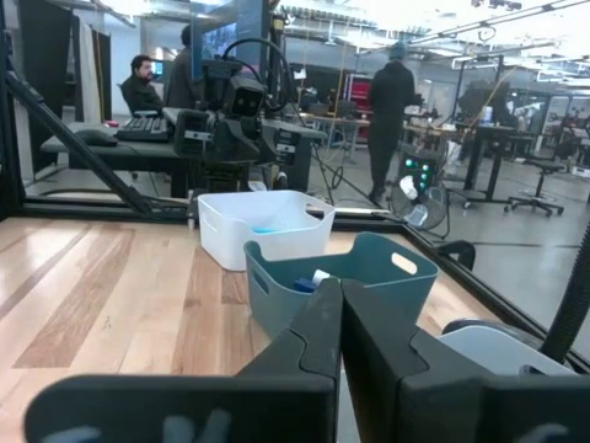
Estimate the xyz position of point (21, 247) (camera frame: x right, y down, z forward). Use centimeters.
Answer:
(-39.1, 3.8, 57.1)

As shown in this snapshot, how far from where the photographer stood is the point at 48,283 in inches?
18.94

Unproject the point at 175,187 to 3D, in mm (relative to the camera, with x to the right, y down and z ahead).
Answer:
(-325, -92, 1089)

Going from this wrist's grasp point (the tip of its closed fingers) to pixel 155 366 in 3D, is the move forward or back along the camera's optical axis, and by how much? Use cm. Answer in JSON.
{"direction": "forward", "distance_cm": 25.3}

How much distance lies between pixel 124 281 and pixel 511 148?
190.15 inches

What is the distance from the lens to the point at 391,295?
401mm

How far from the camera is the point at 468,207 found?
4.811 metres

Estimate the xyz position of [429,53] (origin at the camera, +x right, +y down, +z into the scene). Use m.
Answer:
(1.453, -1.807, 4.263)

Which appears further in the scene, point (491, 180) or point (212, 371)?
point (491, 180)

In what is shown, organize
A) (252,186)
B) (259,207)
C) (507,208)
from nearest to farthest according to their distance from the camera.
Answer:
1. (259,207)
2. (252,186)
3. (507,208)

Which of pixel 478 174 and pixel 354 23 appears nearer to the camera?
pixel 354 23

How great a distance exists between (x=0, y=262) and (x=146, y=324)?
252mm

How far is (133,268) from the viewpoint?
0.544 meters

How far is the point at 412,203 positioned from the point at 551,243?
4.777 feet

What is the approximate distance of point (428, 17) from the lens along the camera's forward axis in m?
4.175

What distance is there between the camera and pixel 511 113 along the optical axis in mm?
4336

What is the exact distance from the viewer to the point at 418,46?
4257 millimetres

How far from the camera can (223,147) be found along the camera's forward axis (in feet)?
1.735

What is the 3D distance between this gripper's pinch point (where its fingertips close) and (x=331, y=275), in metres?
0.422

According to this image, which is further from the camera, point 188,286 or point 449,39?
point 449,39

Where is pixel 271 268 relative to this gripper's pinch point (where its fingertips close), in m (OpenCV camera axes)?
(-0.041, 0.038, 0.378)

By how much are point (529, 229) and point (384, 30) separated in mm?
2624

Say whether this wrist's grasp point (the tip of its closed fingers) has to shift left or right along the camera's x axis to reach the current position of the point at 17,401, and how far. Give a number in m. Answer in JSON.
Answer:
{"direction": "left", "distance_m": 0.226}

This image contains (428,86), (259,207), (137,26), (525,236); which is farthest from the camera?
(428,86)

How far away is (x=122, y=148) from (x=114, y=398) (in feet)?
3.735

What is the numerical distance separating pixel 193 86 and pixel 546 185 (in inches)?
200.93

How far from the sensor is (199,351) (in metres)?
0.389
